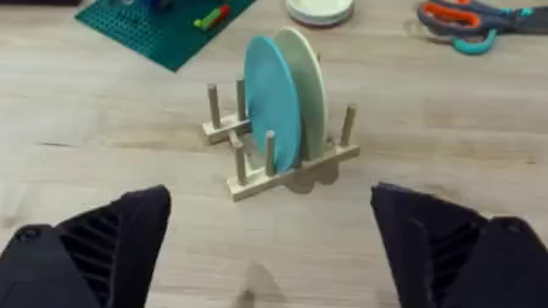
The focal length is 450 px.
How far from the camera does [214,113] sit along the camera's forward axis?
40.9cm

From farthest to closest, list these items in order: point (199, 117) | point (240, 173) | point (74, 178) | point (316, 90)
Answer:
point (199, 117) → point (74, 178) → point (240, 173) → point (316, 90)

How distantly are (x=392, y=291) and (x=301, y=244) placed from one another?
8.2cm

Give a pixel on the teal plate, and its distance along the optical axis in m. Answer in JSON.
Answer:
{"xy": [266, 99], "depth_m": 0.382}

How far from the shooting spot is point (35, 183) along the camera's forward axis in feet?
1.342

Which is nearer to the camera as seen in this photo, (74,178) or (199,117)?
(74,178)

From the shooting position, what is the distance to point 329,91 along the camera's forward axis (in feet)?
1.556

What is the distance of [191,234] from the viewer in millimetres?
382

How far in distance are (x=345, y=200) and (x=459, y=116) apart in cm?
15.9

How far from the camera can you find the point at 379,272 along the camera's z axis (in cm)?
36.4

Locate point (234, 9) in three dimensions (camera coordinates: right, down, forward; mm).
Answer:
(-48, -177, 547)

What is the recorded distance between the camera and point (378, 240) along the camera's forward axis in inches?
14.93

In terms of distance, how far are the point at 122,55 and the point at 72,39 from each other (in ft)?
0.225

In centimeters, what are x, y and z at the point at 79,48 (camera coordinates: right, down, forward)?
(-22.3, -12.2, 51.1)

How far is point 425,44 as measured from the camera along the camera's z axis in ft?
1.698

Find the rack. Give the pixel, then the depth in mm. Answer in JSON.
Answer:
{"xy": [270, 157], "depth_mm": 374}

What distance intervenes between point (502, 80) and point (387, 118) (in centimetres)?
14.1

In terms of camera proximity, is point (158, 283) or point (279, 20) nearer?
point (158, 283)

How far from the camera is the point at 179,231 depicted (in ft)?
1.257
